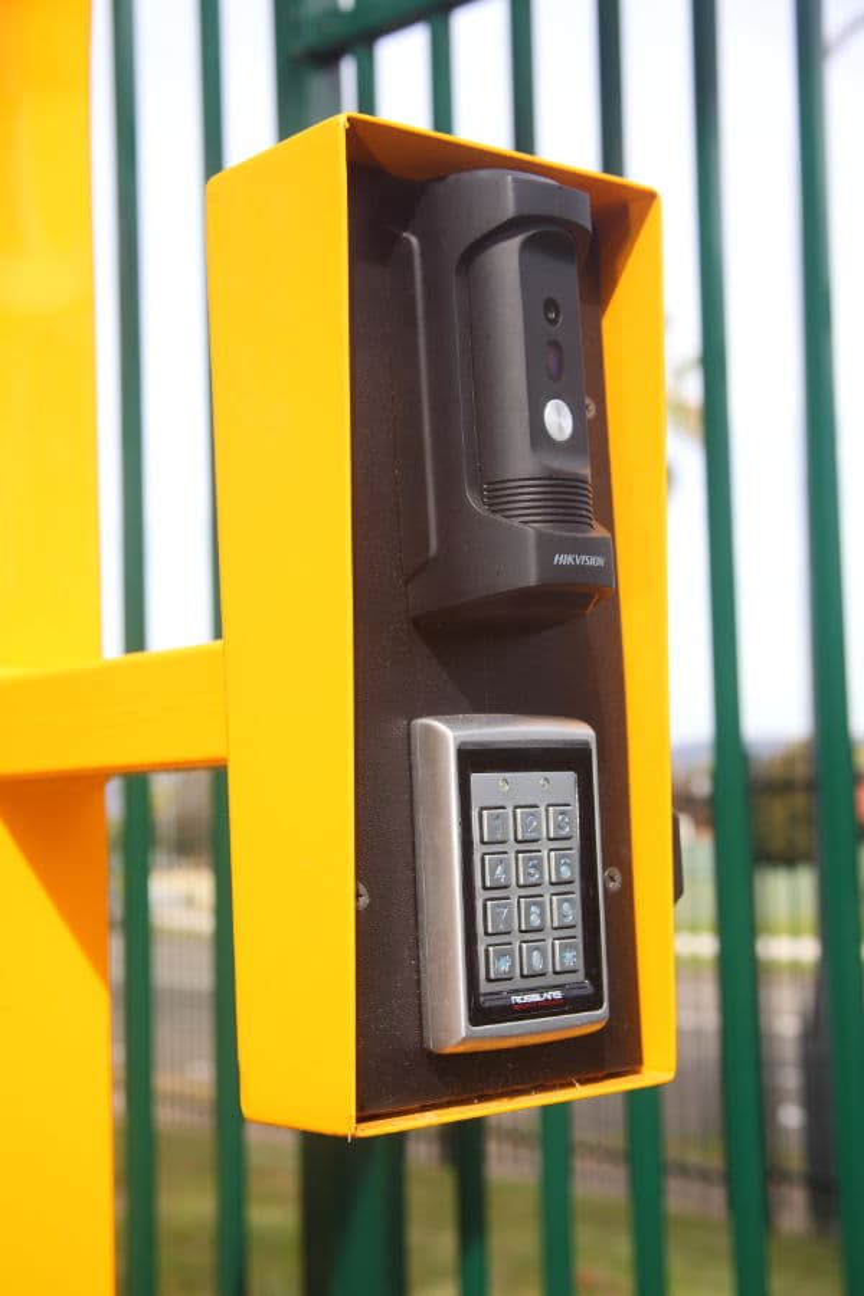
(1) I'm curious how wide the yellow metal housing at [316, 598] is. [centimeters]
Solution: It measures about 15.8 cm.
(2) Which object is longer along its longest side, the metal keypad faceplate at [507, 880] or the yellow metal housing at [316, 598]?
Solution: Larger one: the yellow metal housing.
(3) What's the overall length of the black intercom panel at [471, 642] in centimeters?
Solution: I make the black intercom panel at [471, 642] about 33.3 cm.
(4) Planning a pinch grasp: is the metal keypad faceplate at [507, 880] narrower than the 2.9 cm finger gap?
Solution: no
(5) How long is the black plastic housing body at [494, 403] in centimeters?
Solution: 16.2 cm end to end.
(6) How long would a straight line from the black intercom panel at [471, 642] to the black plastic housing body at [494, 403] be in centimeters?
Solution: Just about 9.1 cm.
